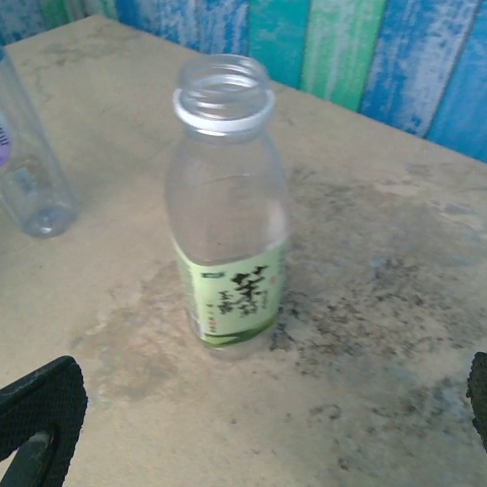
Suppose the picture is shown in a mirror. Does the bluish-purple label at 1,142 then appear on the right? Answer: yes
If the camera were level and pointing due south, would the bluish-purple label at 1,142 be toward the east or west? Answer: east
